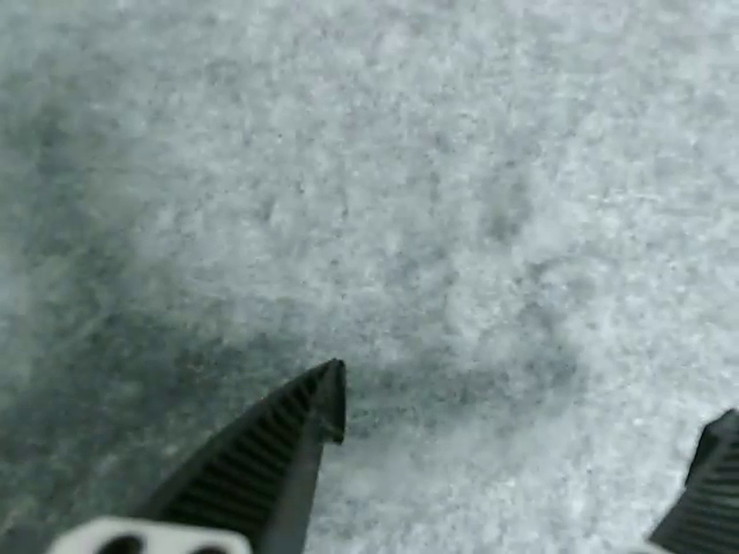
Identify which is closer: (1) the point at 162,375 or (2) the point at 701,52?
(1) the point at 162,375

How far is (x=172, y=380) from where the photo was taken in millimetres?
135

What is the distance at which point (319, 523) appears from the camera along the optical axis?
0.131 m

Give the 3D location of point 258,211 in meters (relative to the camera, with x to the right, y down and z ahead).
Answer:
(-0.034, -0.018, 0.142)

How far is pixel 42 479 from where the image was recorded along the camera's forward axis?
0.129 metres

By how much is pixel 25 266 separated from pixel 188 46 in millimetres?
75

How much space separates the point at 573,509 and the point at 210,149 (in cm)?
13.6

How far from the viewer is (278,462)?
0.306ft

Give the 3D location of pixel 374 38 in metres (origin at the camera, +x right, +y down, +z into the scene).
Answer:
(-0.002, -0.070, 0.152)

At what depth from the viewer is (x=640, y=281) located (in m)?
0.144

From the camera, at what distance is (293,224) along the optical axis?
14.2 cm

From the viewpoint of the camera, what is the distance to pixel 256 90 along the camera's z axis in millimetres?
148

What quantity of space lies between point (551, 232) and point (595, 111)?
0.129 ft

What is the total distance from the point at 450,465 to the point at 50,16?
168 millimetres

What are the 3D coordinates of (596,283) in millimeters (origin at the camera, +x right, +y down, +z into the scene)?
(59, 2, 143)

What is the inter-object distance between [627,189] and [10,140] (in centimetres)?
17.2

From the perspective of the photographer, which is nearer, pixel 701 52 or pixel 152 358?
pixel 152 358

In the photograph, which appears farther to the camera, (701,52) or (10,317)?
(701,52)

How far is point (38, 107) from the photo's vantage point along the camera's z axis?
14.4 cm

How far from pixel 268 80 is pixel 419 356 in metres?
0.089

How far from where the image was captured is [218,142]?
145 millimetres
